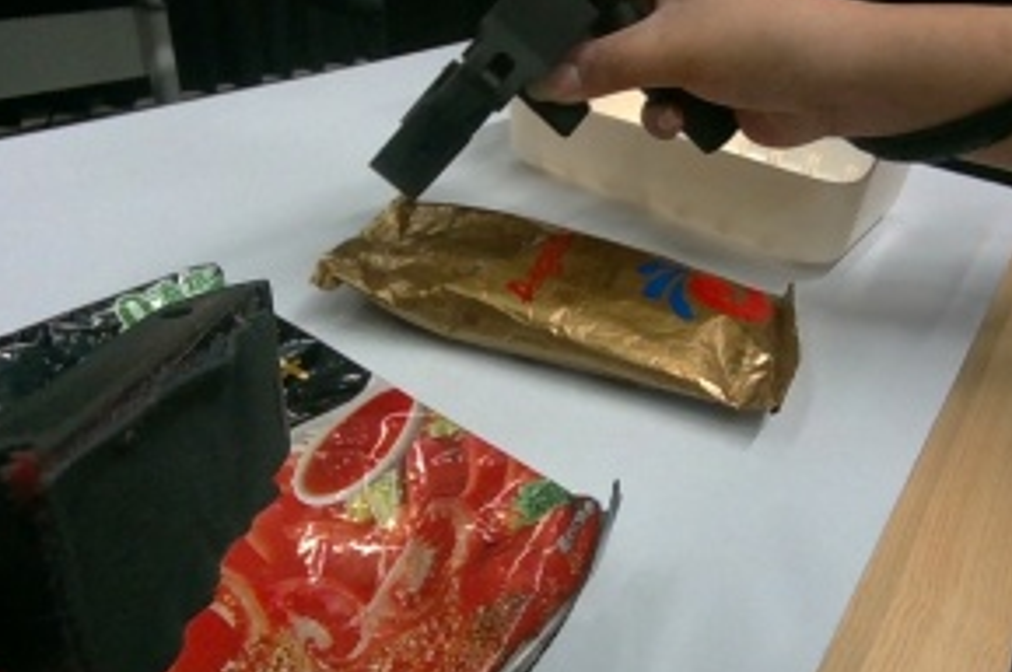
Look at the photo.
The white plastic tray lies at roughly 39.5 cm from the camera.
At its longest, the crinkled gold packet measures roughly 19.3 cm.
